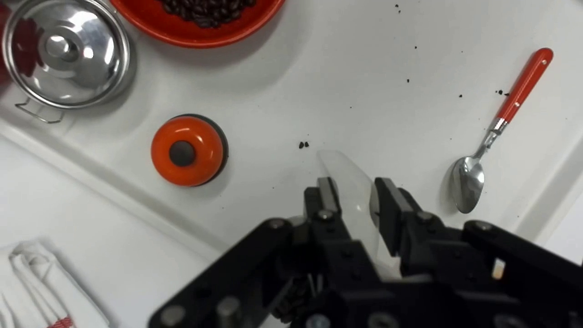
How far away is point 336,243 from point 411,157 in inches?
10.86

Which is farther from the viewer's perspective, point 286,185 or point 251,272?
point 286,185

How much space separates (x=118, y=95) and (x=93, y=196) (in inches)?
4.08

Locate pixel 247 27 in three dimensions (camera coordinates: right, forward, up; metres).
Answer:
(-0.036, 0.274, 0.112)

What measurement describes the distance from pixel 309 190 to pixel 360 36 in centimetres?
23.4

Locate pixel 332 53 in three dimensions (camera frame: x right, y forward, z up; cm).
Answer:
(4.3, 33.7, 11.2)

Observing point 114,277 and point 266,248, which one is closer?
point 266,248

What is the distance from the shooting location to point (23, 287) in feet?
0.975

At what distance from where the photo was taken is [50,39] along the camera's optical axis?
0.279 meters

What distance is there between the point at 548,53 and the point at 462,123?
105 millimetres

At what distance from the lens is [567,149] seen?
0.362 metres

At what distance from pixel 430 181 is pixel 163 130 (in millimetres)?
274

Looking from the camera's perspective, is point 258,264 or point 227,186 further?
point 227,186

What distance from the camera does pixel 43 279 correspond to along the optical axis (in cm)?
31.9

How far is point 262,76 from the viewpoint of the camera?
1.097ft

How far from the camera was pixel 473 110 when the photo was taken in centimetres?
35.2

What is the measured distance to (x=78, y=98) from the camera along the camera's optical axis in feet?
0.973

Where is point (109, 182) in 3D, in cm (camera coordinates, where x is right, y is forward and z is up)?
(-17.6, 32.6, -1.8)

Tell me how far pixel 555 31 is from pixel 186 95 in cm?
38.7

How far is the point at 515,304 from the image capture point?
0.079 metres

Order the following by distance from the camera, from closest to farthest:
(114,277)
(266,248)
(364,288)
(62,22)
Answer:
1. (364,288)
2. (266,248)
3. (62,22)
4. (114,277)

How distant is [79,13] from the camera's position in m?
0.283

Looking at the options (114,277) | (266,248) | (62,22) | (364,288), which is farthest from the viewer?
(114,277)
